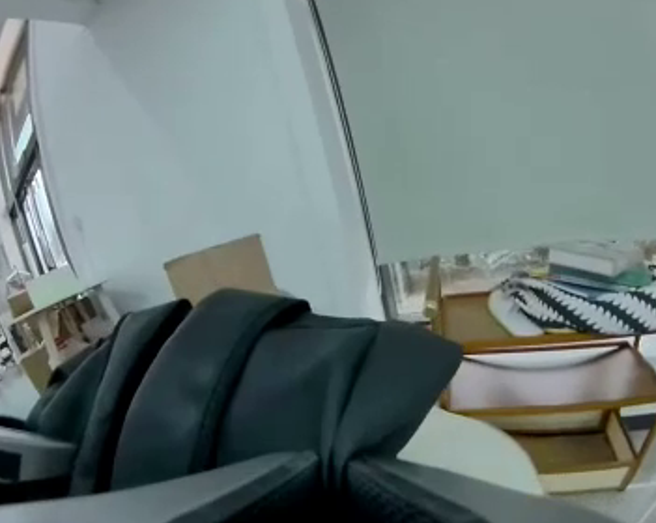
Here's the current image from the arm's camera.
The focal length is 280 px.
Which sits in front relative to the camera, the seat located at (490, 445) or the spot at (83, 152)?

the seat located at (490, 445)

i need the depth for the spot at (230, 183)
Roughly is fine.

111 centimeters

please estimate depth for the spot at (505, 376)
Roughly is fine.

73 centimeters

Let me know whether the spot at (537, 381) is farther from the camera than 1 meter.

no

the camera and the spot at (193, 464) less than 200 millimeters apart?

yes

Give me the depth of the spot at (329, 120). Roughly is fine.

97 centimeters

